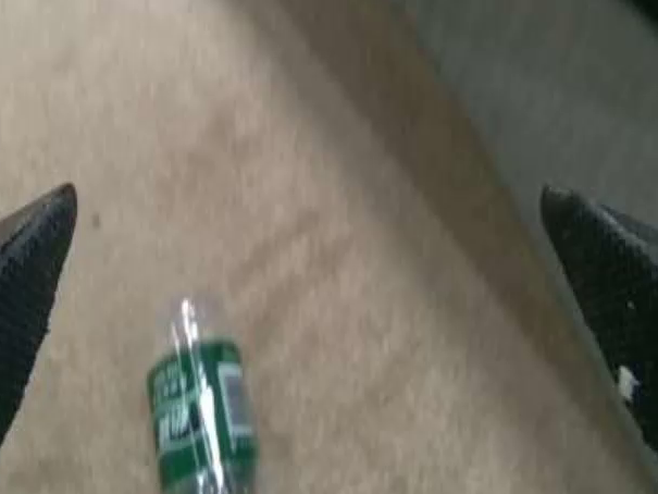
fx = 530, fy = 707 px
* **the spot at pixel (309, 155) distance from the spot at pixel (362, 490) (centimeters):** 22.9
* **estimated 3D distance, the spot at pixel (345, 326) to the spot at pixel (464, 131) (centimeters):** 21.2
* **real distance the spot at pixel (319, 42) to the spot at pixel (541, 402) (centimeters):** 33.8
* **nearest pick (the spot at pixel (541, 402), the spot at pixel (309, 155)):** spot at pixel (541, 402)
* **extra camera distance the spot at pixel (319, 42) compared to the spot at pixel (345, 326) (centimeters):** 14.8
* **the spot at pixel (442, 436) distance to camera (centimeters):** 40.1
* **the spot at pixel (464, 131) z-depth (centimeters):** 53.9
